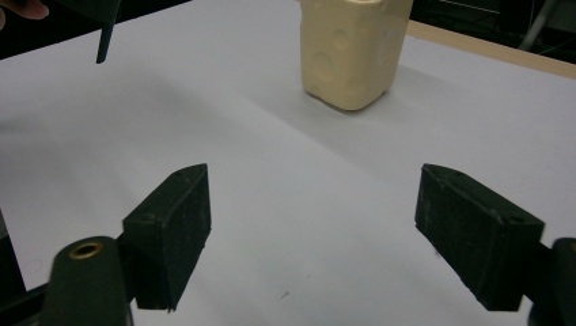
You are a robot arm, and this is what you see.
Camera-to-pixel (x=94, y=86) range? Report lengths in inches. No need to be exact. Leave out the unit. 15
Find the distance between pixel (x=554, y=29) and the camera. Report lengths in inches. No need to be exact. Leave out the unit. 50
Checking: how far is pixel (x=390, y=91) from my camera right now? Report lengths in inches. No need to be exact. Leave out the unit. 13
Which sits in front relative to the camera, pixel (x=364, y=52) or pixel (x=232, y=300)? pixel (x=232, y=300)
Checking: how far is pixel (x=390, y=91) from pixel (x=554, y=29)? Report lengths in inches. No need to be exact. Leave out the unit. 58
Could you estimate how far pixel (x=72, y=160) is from the camera? Report lengths in inches. No need to be exact. Leave out the unit. 11
Give me the range from the camera to pixel (x=215, y=48). Report lengths in inches. No need to be exact. Leave out the unit. 17
